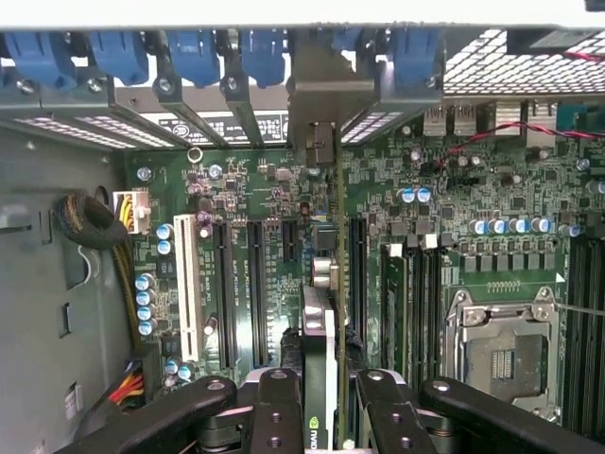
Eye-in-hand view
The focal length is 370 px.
[INFO] green motherboard in view: Y
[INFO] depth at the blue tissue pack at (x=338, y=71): Not in the image
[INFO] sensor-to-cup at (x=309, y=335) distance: Not found
[INFO] estimated depth of the spot at (x=179, y=440): 8.7 cm
